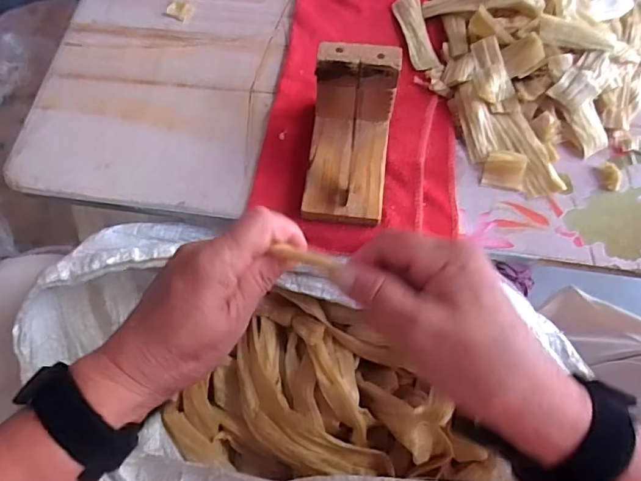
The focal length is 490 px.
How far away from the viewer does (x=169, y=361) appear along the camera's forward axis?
264 mm

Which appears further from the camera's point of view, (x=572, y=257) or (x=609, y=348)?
(x=609, y=348)

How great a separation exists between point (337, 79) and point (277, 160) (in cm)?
8.4

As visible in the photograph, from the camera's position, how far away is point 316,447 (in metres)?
0.388

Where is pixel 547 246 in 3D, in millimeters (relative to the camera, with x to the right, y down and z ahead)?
(174, 5, 374)

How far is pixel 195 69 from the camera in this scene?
440mm

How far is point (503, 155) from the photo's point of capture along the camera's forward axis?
39.2 cm

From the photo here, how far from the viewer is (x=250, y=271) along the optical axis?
0.287 meters

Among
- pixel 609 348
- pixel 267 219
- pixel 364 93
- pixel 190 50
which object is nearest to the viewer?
pixel 267 219

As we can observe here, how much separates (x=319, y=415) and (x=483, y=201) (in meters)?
0.216

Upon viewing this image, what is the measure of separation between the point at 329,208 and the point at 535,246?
0.526ft

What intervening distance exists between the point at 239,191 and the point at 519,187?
22.5 centimetres

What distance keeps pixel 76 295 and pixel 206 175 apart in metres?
0.135

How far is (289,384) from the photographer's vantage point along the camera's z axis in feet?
1.361

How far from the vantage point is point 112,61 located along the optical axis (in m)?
0.444

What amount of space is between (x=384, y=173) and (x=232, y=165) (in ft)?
0.412

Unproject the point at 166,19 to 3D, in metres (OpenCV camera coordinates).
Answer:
(-0.147, -0.210, 0.464)

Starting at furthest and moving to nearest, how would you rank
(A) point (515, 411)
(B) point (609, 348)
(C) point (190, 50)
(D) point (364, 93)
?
(B) point (609, 348)
(C) point (190, 50)
(D) point (364, 93)
(A) point (515, 411)

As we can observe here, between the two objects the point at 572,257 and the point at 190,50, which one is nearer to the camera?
the point at 572,257

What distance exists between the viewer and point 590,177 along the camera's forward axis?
0.392 m

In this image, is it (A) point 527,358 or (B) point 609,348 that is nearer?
(A) point 527,358

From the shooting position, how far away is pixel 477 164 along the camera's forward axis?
1.302 ft

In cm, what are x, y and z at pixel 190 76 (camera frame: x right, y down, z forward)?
(-11.6, -14.7, 43.7)
